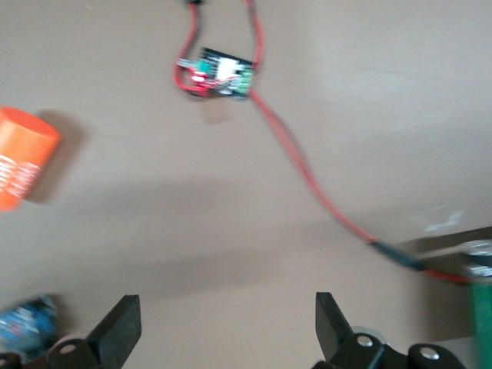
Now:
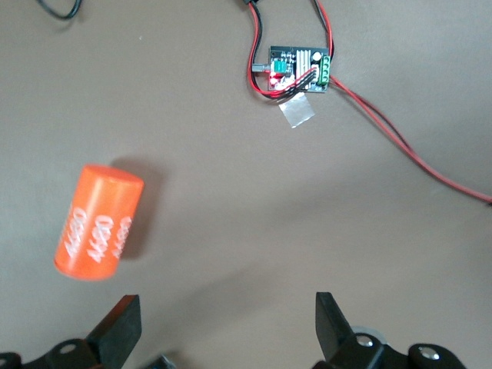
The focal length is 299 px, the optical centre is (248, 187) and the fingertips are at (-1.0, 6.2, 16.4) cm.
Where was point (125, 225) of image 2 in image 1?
[29, 169]
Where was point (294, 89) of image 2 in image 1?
[213, 91]
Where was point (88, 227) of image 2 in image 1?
out of view
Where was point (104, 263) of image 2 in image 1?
[2, 197]
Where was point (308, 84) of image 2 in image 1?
[228, 90]
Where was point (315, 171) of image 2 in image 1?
[218, 169]
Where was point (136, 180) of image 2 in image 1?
[52, 133]
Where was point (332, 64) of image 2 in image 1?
[256, 78]
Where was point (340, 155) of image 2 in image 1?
[243, 161]
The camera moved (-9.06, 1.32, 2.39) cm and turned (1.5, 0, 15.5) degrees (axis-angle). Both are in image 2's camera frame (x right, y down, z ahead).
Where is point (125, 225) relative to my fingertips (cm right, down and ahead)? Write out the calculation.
In image 1: (29, 169)
Lens distortion: small
With the camera's turn undone = (29, 169) rotated by (-1.5, 0, -15.5) degrees = (33, 236)
Disparity in x = 33 − 125 = -92 px
Pixels from centre = 33 − 248 = -215 px
Depth = (focal length × move right − pixels from centre × move ahead) ÷ disparity = (299 × (-9.06) − (-215) × 2.39) ÷ (-92) = (-2708.94 − (-513.85)) ÷ (-92) = -2195.09 ÷ (-92) = 23.9 cm
Right of the camera = (x − centre x) × depth ÷ focal length = (125 − 248) × 23.9 ÷ 299 = -9.8 cm
Down from the camera = (y − centre y) × depth ÷ focal length = (225 − 187) × 23.9 ÷ 299 = 3.0 cm
Offset = (right, down, depth) − fingertips = (-9.8, 3.0, 23.9) − (-1.0, 6.2, 16.4) = (-8.8, -3.2, 7.5) cm
Between the fingers? no
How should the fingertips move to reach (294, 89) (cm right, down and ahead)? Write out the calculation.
In image 1: (213, 91)
Lens distortion: small
With the camera's turn undone = (213, 91) rotated by (-1.5, 0, -15.5) degrees = (190, 112)
Disparity in x = 190 − 294 = -104 px
Pixels from centre = 190 − 248 = -58 px
Depth = (focal length × move right − pixels from centre × move ahead) ÷ disparity = (299 × (-9.06) − (-58) × 2.39) ÷ (-104) = (-2708.94 − (-138.62)) ÷ (-104) = -2570.32 ÷ (-104) = 24.7 cm
Right of the camera = (x − centre x) × depth ÷ focal length = (294 − 248) × 24.7 ÷ 299 = 3.8 cm
Down from the camera = (y − centre y) × depth ÷ focal length = (89 − 187) × 24.7 ÷ 299 = -8.1 cm
Offset = (right, down, depth) − fingertips = (3.8, -8.1, 24.7) − (-1.0, 6.2, 16.4) = (4.8, -14.3, 8.3) cm
Between the fingers? no
